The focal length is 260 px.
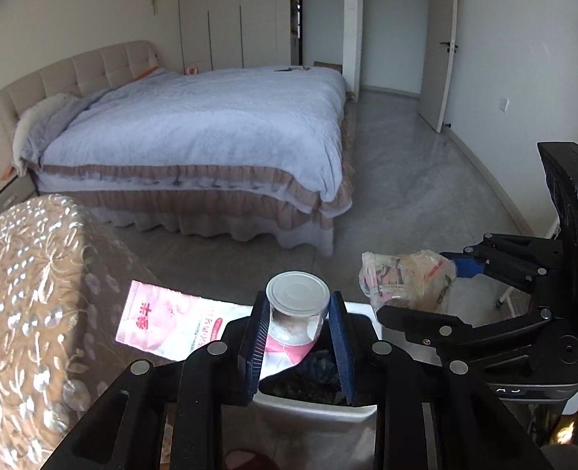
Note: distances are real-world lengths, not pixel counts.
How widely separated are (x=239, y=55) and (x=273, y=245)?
280.8 cm

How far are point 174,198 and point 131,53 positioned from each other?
2214mm

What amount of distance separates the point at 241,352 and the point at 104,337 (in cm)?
19.5

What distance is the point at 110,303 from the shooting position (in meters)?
0.21

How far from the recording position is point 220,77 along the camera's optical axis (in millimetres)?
1413

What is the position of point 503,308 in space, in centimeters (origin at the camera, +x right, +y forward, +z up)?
(79.2, 68.3, -27.0)

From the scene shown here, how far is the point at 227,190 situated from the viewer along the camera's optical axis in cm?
80.6

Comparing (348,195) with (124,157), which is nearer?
(348,195)

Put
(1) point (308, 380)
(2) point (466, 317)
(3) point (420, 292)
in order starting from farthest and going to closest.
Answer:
(2) point (466, 317)
(1) point (308, 380)
(3) point (420, 292)

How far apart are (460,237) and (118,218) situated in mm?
1592

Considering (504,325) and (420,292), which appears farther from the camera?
(420,292)

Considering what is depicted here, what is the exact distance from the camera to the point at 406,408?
0.163ft

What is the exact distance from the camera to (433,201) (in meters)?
1.17

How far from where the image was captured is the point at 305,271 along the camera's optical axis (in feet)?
2.86

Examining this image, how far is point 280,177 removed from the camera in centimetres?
70.0

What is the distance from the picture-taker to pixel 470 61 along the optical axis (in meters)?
1.38

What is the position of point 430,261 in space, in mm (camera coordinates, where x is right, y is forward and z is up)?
(91, 147, -16)

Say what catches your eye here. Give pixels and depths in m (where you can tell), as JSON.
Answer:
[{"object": "white trash bin", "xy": [317, 413], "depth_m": 0.301}, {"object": "pale blue cover", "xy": [212, 134], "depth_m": 0.691}, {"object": "small clear plastic cup", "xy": [298, 308]}]
